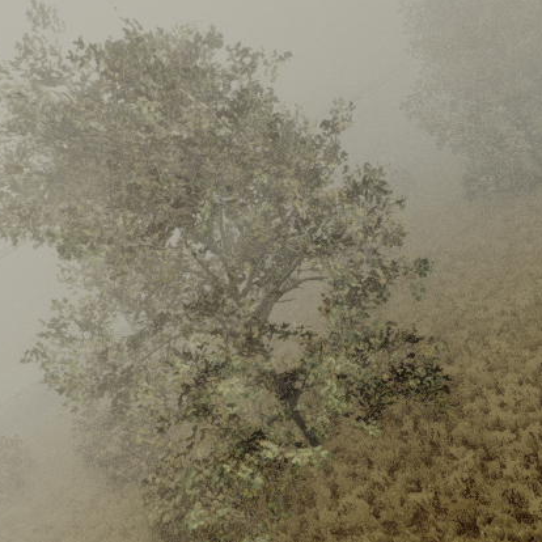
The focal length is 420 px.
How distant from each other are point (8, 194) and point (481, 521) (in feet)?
44.1

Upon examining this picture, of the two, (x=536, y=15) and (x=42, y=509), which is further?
(x=536, y=15)

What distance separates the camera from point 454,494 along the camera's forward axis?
10.9 meters

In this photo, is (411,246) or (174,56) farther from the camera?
(411,246)

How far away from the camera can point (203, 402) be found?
963cm

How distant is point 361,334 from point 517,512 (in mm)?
7201

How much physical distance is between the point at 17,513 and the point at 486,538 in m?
19.8

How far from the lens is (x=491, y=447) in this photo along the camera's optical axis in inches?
463

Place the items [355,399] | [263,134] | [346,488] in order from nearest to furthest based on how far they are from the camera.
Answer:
[263,134] → [346,488] → [355,399]

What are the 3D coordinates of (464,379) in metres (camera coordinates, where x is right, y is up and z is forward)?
(6.24, -3.44, 14.18)

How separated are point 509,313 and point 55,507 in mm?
20450

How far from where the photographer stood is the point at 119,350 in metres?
12.7

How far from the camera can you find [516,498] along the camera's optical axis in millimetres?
10211

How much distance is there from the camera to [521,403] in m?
12.5

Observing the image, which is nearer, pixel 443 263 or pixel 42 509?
pixel 42 509

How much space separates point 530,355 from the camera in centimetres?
1401

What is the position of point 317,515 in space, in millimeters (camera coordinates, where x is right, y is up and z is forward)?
(1276, -6876, 12426)

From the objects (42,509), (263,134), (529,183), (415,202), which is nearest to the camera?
(263,134)

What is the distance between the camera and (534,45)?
25370mm

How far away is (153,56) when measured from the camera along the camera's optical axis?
7.45m
